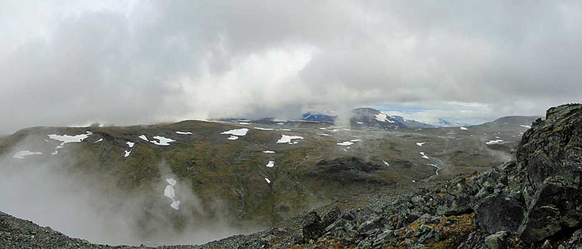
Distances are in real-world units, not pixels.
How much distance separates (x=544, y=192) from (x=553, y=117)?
415 inches

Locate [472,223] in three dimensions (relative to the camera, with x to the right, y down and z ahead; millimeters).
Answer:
(11068, 6029, 18359)

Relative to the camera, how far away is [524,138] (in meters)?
22.5

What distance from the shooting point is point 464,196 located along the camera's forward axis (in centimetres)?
2173

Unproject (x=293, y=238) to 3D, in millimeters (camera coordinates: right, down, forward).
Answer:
(280, 12760, 33750)

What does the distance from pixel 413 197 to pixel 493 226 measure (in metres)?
18.3

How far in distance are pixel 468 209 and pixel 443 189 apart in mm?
12835

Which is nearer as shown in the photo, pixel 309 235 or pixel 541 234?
pixel 541 234

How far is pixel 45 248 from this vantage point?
35031 mm

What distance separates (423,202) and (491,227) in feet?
40.7

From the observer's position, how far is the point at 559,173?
14.6 metres

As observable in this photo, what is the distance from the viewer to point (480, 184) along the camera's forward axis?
2398 cm

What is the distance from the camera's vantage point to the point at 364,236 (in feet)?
84.3

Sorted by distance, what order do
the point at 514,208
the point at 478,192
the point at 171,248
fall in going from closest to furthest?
1. the point at 514,208
2. the point at 478,192
3. the point at 171,248

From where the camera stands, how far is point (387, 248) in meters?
19.8

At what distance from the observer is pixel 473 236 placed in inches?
640

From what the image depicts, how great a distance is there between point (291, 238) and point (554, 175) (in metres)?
26.5

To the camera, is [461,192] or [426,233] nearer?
[426,233]

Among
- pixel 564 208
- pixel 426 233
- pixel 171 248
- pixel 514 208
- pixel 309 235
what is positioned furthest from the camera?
pixel 171 248

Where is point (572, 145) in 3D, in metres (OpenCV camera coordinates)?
(15.77, 1.17, 16.84)

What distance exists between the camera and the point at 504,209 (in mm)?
15836

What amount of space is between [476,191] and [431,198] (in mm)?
6326
